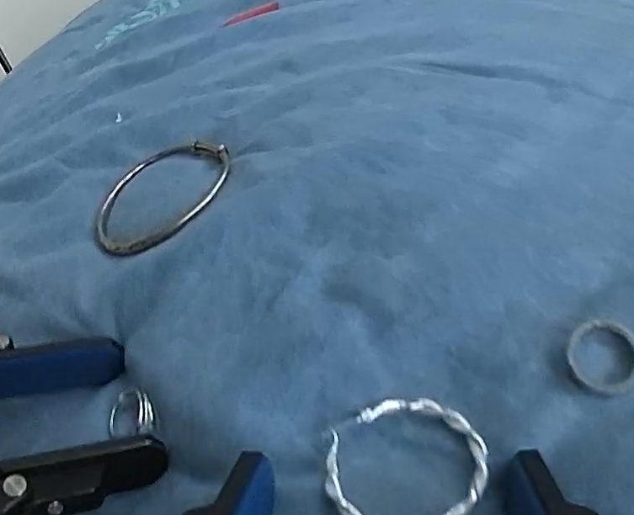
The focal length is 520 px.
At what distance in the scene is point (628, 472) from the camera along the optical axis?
9.3 cm

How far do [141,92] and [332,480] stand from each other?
0.903 feet

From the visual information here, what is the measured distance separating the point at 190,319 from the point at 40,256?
0.370 feet

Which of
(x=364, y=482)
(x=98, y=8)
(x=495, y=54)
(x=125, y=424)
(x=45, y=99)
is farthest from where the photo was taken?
(x=98, y=8)

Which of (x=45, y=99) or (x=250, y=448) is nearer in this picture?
(x=250, y=448)

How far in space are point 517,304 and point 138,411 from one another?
0.382ft

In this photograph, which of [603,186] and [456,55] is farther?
[456,55]

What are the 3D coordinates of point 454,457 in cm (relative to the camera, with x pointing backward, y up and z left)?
(-11.0, -4.6, -3.1)

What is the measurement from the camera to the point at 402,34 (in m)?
0.26

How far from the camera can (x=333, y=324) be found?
5.73 inches

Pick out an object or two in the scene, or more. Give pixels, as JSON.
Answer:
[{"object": "twisted silver bracelet", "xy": [407, 471]}, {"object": "plain band", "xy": [604, 357]}, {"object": "ring", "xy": [131, 411]}]

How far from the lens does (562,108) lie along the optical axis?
18.3 cm

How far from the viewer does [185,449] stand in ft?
0.44

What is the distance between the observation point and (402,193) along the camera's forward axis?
17.2cm

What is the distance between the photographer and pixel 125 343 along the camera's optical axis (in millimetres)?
170

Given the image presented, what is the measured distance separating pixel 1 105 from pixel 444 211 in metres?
0.50

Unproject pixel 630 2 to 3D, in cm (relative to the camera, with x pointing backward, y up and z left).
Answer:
(-24.3, 16.2, -17.9)

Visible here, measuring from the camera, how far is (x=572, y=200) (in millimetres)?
150
